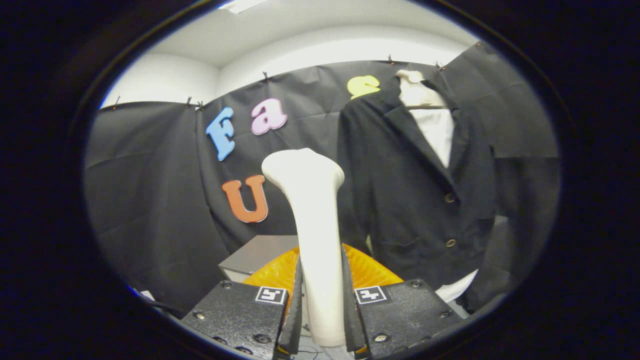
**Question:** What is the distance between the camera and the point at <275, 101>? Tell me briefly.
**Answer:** The estimated depth of the point at <275, 101> from the camera is 0.693 m.

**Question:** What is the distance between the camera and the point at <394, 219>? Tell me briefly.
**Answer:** The estimated depth of the point at <394, 219> from the camera is 0.279 m.

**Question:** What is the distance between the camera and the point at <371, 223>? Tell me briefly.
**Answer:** The estimated depth of the point at <371, 223> from the camera is 0.351 m.

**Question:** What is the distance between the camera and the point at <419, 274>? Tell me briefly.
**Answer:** The estimated depth of the point at <419, 274> from the camera is 0.249 m.

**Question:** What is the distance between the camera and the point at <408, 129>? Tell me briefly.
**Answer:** The estimated depth of the point at <408, 129> from the camera is 0.265 m.

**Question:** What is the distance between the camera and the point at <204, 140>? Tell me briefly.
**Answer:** The estimated depth of the point at <204, 140> from the camera is 0.755 m.

